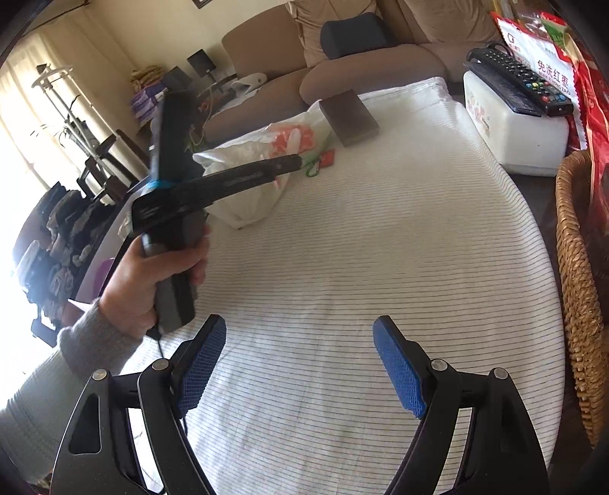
**Question:** Say the depth of the point at (231, 93).
A) 2450 mm
B) 1218 mm
C) 1728 mm
**Answer:** B)

**Question:** whether the point at (113, 235) is farther from the viewer than the point at (215, 258)
A) Yes
B) No
**Answer:** A)

**Question:** Report the depth value at the point at (220, 258).
A) 329 mm
B) 212 mm
C) 137 mm
D) 510 mm
**Answer:** A)

**Question:** Does the gap between the lens and the point at (365, 100) exceed 200 mm?
A) No
B) Yes
**Answer:** B)

**Question:** Using depth, how far is the point at (231, 93) from the point at (215, 258)?
A) 809 mm
B) 2384 mm
C) 1389 mm
**Answer:** C)

**Question:** Estimate, in the real 3D scene, the distance from the point at (220, 258) to the point at (409, 289).
A) 255 mm
B) 151 mm
**Answer:** A)

**Question:** What is the depth value of the point at (409, 289)?
A) 350 mm
B) 190 mm
**Answer:** B)

